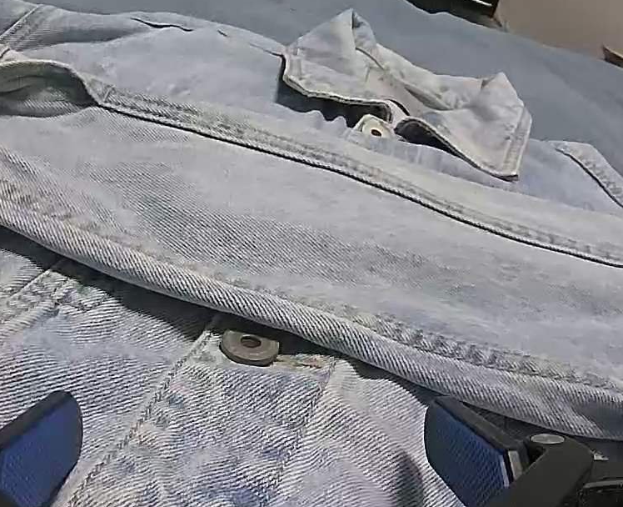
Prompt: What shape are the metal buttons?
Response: The metal buttons are round.

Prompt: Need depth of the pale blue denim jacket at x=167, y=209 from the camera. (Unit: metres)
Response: About 0.233 meters

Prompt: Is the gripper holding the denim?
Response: No, the gripper's fingers are open and apart, with nothing held between them.

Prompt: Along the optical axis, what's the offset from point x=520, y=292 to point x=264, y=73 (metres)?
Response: About 0.138 meters

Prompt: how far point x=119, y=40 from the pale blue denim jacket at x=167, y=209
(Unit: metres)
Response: About 0.193 meters

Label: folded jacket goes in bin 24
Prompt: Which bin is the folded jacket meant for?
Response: Bin 24

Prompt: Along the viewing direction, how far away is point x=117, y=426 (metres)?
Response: About 0.145 meters

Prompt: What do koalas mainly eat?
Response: Koalas mainly eat eucalyptus leaves.

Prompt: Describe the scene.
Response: A light blue denim garment with a collar and metal buttons lies on a grey-blue surface, with a sleeve folded across it. Two gripper fingers with blue pads show at the bottom corners.

